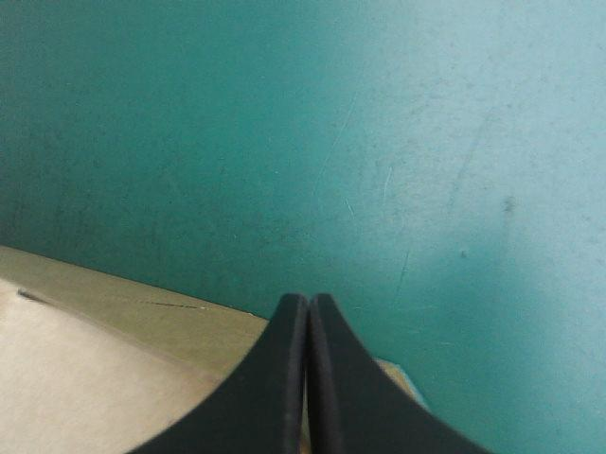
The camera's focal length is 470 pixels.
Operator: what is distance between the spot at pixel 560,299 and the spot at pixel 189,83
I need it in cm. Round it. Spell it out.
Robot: Twenty-nine centimetres
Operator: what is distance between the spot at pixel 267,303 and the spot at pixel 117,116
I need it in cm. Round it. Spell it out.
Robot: Nineteen centimetres
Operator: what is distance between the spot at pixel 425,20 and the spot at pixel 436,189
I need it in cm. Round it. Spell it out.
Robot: Eleven centimetres
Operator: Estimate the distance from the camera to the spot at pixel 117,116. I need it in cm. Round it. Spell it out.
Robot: Thirty-eight centimetres
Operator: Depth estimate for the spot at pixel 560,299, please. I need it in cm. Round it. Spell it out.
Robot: Twenty-six centimetres
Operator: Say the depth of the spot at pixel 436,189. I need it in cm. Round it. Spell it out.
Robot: Twenty-nine centimetres
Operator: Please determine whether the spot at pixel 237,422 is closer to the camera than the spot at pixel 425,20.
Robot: Yep
